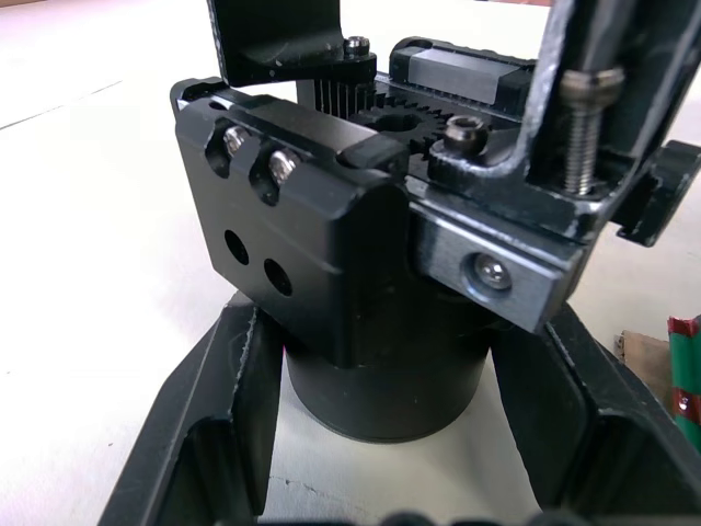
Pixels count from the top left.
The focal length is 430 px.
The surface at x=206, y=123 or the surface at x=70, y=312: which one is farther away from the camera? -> the surface at x=70, y=312
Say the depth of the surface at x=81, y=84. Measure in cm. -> 23.7 cm
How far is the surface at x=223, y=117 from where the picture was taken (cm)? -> 6.1 cm
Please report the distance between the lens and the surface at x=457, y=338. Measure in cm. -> 7.5 cm
